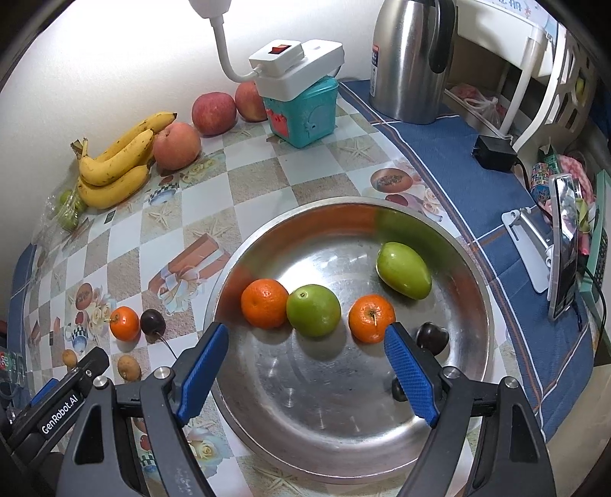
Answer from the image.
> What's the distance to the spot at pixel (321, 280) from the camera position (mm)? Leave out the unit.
202
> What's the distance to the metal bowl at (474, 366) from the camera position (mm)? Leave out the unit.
138
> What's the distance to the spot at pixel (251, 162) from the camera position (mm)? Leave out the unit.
271
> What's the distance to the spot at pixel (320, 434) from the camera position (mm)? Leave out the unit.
149
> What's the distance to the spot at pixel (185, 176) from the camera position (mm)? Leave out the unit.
275
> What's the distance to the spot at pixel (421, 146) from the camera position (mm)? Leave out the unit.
267
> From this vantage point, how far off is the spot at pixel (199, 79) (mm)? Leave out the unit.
274
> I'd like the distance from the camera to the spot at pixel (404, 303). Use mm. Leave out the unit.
187
